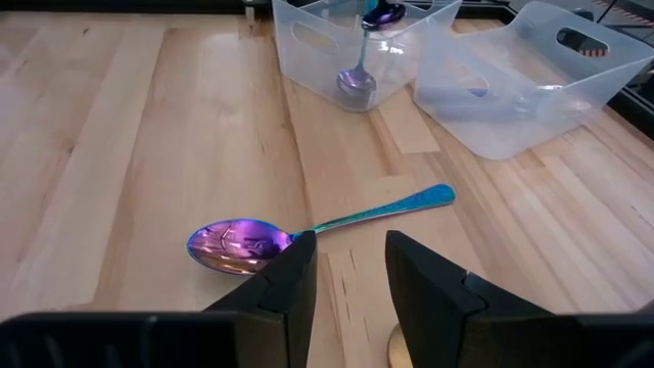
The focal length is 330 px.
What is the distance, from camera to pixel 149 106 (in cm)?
32.3

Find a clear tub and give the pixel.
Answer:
(347,46)

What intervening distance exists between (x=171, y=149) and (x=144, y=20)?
26.4 centimetres

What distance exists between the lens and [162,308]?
200 millimetres

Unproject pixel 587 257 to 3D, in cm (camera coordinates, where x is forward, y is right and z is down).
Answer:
(25.4, 20.2, 5.5)

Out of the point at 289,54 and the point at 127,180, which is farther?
the point at 289,54

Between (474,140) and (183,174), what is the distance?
0.873 ft

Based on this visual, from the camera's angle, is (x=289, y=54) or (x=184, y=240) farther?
(x=289, y=54)

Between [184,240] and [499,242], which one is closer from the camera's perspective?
[184,240]

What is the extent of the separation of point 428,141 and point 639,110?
26.7 centimetres

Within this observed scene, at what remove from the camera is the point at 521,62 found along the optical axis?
1.423ft

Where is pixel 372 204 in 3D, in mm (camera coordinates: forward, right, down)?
(268, 38, 15)

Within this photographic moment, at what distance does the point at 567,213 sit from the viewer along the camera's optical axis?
0.925 ft

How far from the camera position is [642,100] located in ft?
1.265

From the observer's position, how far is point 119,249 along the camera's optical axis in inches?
8.72

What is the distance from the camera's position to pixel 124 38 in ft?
1.324

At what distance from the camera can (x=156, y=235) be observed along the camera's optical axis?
23.1 cm

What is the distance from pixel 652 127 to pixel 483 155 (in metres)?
0.222
